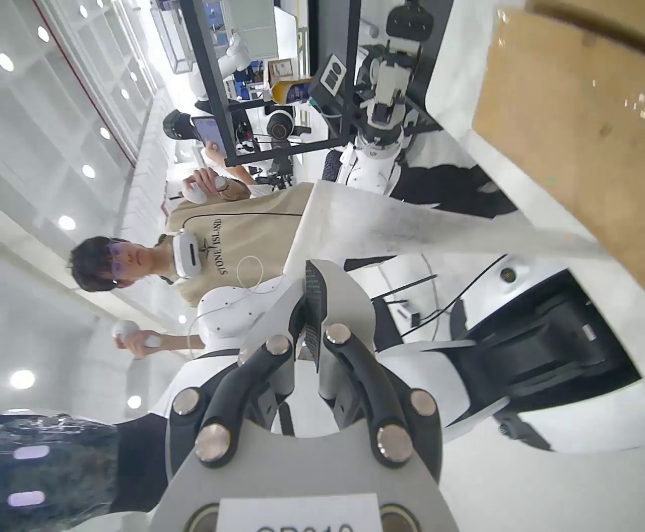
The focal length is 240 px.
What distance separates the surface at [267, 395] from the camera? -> around 3.0 in
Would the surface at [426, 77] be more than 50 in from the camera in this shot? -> no
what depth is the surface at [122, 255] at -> around 26.8 in
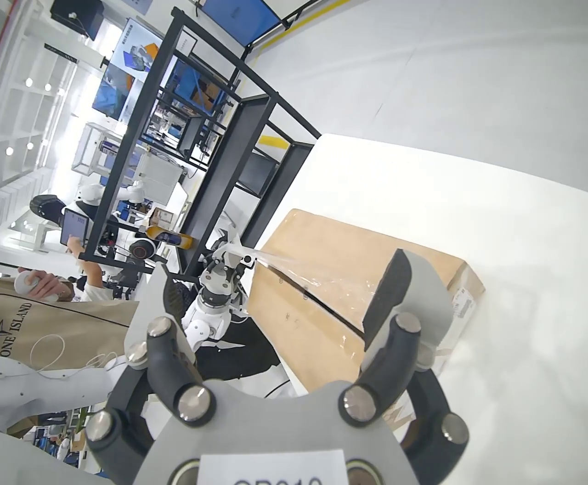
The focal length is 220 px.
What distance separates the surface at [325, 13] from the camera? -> around 83.9 in
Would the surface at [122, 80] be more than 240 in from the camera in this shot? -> no
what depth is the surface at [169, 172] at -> around 146.1 in
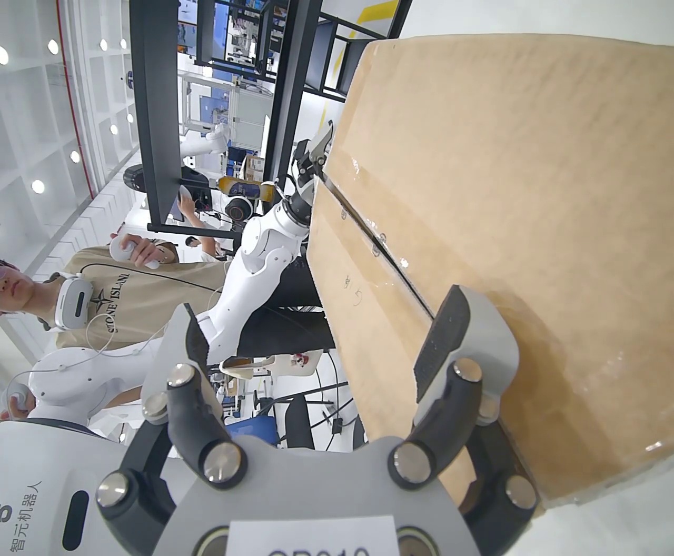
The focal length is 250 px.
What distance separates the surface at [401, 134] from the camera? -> around 6.3 in
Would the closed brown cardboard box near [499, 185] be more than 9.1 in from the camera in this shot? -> no
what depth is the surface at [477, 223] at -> around 4.3 in
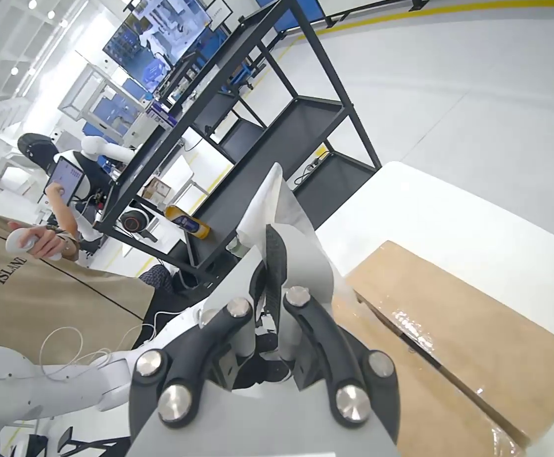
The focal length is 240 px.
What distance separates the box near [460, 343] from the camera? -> around 11.6 in
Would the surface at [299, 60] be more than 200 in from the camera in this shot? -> no
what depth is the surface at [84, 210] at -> around 53.6 in
